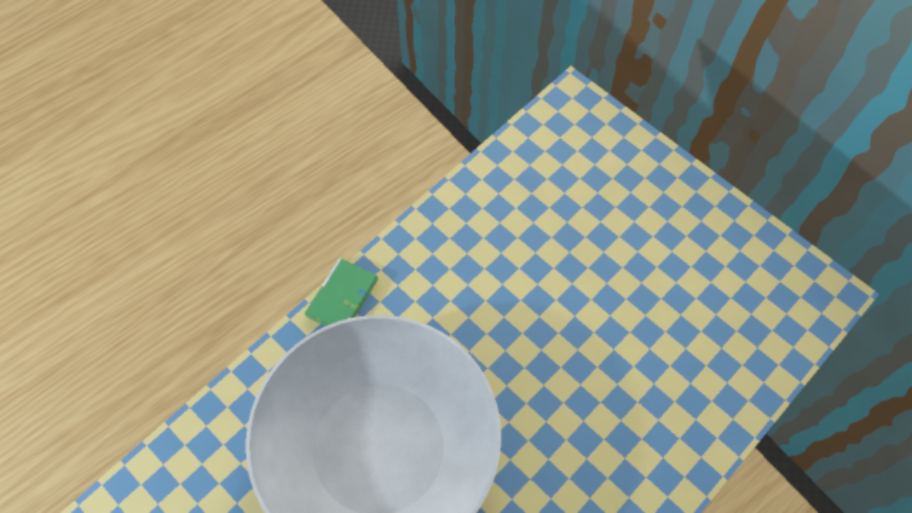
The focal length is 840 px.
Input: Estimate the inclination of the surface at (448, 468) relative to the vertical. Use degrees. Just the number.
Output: 64
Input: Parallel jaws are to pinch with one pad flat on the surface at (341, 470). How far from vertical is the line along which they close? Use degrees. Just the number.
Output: 0
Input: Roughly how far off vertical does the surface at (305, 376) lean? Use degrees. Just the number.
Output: 47
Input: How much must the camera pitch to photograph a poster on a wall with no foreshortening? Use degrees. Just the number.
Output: 64
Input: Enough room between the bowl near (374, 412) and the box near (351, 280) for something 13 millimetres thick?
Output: Yep
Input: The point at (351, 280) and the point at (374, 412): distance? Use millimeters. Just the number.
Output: 107
